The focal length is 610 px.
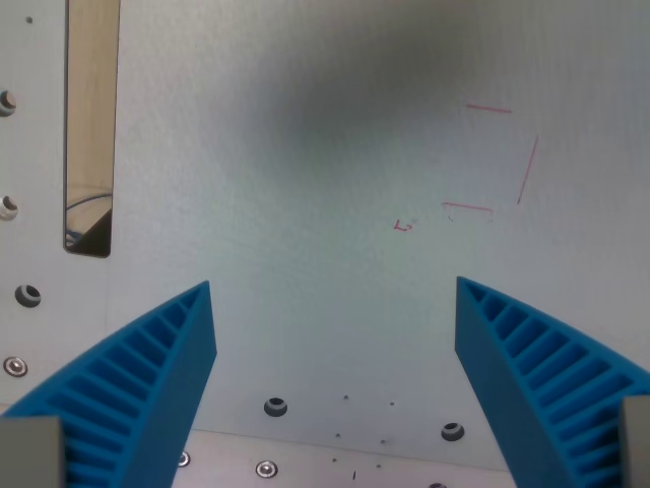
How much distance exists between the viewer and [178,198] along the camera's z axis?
40.1cm

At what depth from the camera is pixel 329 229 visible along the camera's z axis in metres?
0.41

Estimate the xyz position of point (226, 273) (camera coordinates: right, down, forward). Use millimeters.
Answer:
(-70, 16, 422)

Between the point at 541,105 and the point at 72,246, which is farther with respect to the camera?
the point at 72,246

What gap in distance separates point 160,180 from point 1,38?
0.397 ft

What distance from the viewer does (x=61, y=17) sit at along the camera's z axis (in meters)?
0.36

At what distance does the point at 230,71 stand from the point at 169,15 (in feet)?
0.15

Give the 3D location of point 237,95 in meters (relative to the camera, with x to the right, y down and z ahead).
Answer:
(-0.056, -0.095, 0.376)

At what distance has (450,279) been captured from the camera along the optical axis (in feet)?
1.39

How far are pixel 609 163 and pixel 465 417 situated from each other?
0.21 meters

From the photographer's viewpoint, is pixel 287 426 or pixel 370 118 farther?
pixel 287 426

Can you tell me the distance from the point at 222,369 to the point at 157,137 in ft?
0.57

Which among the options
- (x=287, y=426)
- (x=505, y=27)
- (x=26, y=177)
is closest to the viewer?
(x=505, y=27)

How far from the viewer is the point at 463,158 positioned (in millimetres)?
393

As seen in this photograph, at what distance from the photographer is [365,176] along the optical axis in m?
0.40

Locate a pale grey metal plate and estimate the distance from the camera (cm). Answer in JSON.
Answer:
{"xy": [325, 163], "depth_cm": 39.3}

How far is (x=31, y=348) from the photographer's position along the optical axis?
44.7 cm

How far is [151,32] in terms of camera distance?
0.36 m
